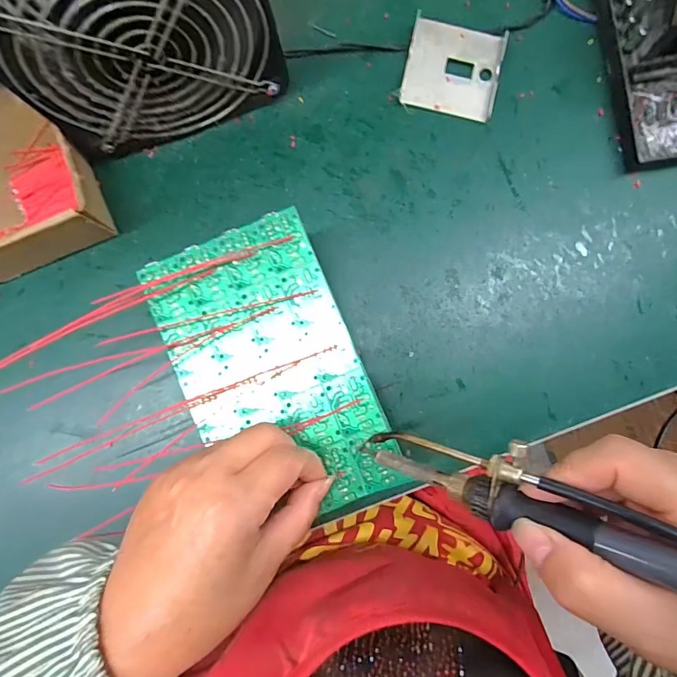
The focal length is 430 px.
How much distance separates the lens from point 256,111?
1.099ft

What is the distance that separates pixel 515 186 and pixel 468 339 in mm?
121

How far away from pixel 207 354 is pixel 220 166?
15.5 centimetres

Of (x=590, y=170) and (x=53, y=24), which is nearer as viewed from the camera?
(x=53, y=24)

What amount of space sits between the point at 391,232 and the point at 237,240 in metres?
0.114

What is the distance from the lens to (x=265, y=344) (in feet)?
0.876

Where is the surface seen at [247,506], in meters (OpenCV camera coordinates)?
(-0.039, 0.073, 0.191)

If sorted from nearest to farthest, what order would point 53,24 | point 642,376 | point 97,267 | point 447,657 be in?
point 447,657 → point 53,24 → point 642,376 → point 97,267

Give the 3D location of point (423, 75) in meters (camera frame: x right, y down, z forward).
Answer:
(0.064, -0.197, 0.325)

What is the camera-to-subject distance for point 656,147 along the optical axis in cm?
30.3

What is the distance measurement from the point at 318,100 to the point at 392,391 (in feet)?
0.741

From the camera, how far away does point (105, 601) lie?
0.645 feet

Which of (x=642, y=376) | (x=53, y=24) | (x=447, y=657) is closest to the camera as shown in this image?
(x=447, y=657)

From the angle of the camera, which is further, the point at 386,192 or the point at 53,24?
the point at 386,192

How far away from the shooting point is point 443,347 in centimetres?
31.3

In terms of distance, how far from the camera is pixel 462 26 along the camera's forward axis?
13.05 inches

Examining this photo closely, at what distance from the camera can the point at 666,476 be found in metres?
0.146

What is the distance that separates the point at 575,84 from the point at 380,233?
7.51 inches

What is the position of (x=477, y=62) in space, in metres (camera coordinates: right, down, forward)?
(0.106, -0.208, 0.325)

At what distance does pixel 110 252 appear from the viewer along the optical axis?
337 mm

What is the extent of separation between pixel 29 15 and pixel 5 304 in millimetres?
197

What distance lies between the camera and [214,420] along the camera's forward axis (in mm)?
266

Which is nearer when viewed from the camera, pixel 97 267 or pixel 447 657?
pixel 447 657
